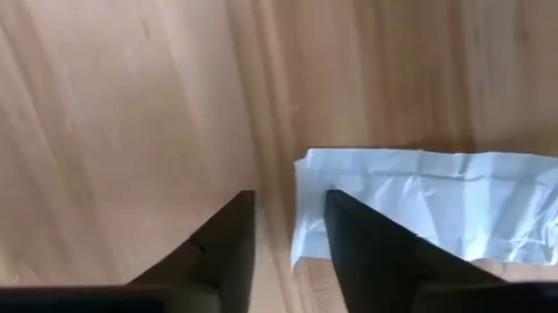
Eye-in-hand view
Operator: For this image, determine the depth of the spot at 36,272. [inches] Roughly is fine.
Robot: The depth of the spot at 36,272 is 5 in.
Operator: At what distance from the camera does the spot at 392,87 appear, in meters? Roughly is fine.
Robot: Along the camera's viewing axis, the spot at 392,87 is 0.10 m out.
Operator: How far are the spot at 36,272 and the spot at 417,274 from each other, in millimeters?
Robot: The distance separating the spot at 36,272 and the spot at 417,274 is roughly 117 mm.
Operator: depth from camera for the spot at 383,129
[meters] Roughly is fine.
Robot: The estimated depth of the spot at 383,129 from the camera is 0.10 m.
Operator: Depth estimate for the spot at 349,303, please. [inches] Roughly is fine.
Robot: Measured from the camera, the spot at 349,303 is 4 in away.
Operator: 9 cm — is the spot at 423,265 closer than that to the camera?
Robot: yep
